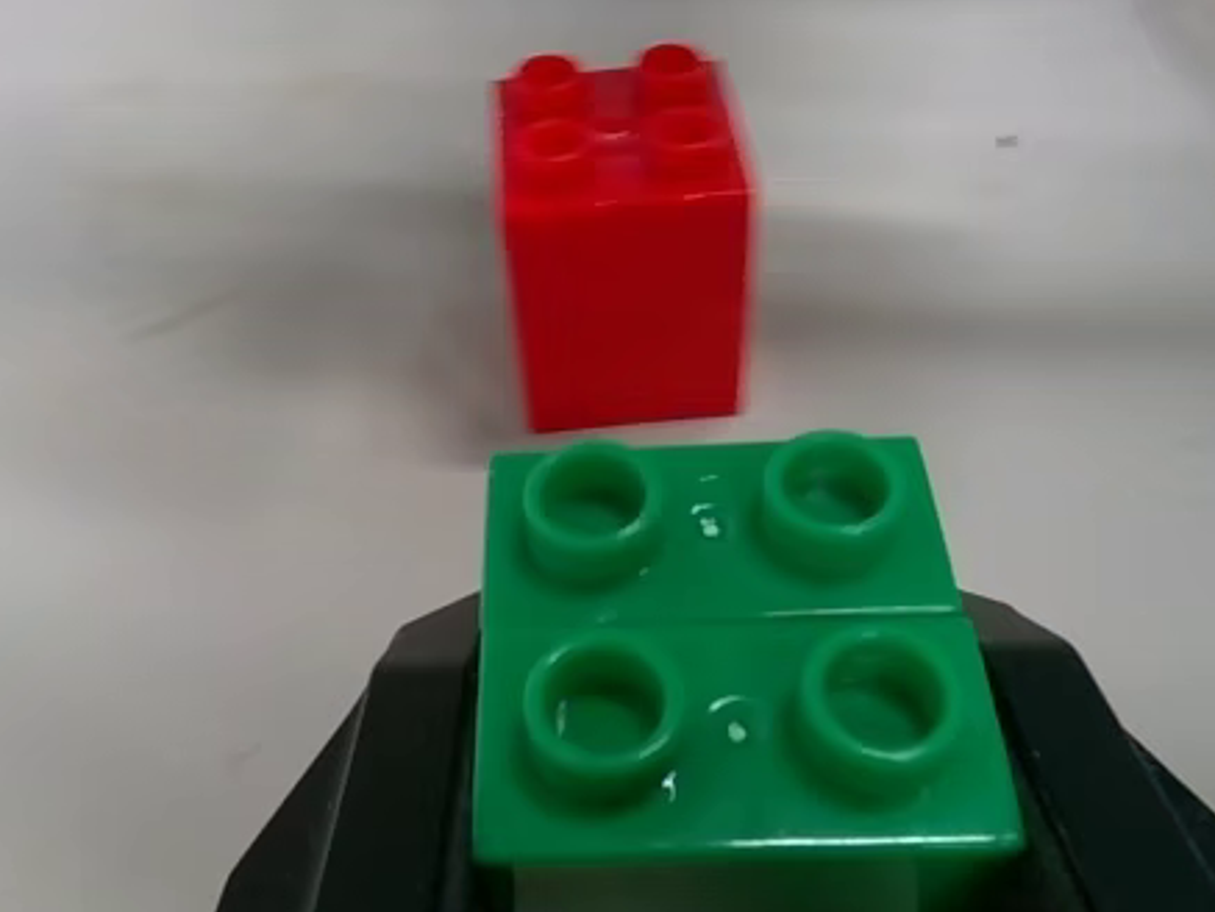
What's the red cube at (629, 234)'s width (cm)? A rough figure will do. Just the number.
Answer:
3
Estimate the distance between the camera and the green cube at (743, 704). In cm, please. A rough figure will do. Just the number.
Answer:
7
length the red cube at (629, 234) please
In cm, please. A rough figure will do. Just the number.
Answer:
5
